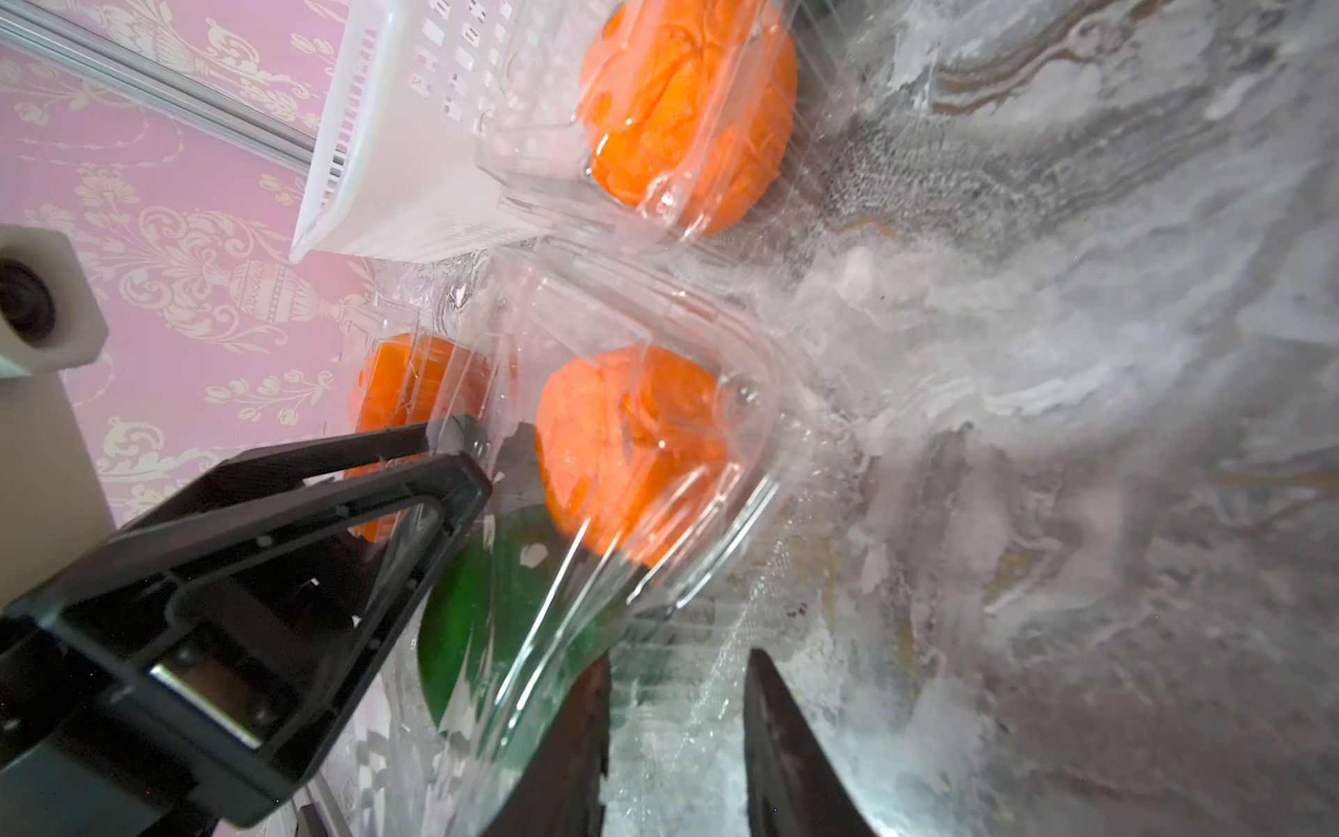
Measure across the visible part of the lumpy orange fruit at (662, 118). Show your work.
Physical span ≈ 6.5 cm
Opposite edges: (579, 118), (792, 118)
Apparent span = 792 − 579 = 213 px
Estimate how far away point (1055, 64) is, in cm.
10.9
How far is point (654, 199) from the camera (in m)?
0.139
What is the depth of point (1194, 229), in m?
0.088
